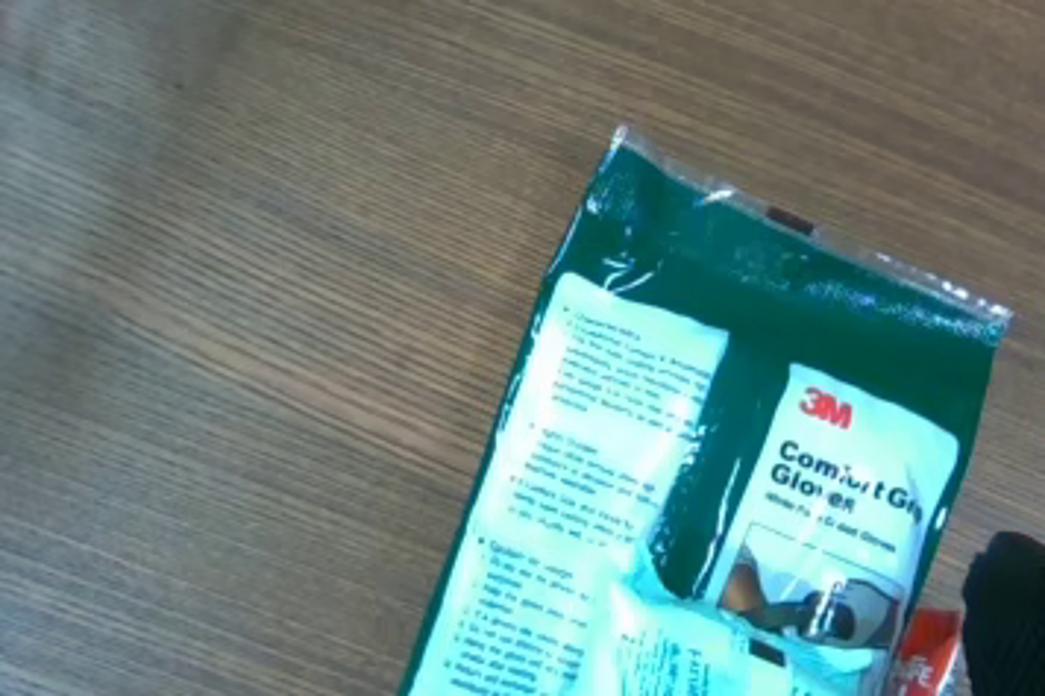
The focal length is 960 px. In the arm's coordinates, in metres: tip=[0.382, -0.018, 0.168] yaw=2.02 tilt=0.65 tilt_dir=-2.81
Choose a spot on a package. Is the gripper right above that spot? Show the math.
Package: at (747, 397)
Where the gripper would land: (412, 496)
Error right in the image ≈ 0.094 m
Error up in the image ≈ 0.029 m
Image right, in the arm's axes = (cos(yaw), sin(yaw)) = (cos(2.02), sin(2.02)) = (-0.434, 0.901)
Image up, in the arm's axes = (-sin(yaw), cos(yaw)) = (-0.901, -0.434)
Move = error right · image right + error up · image up = 0.094 · (-0.434, 0.901) + 0.029 · (-0.901, -0.434) = (-0.067, 0.072) m
Target = tip + move = (0.382, -0.018) + (-0.067, 0.072) = (0.315, 0.054) m
Distance to move = √((-0.067)² + 0.072²) = 0.098 m
Lined up (within 0.02 m)? 0.098 ≥ 0.02, so no
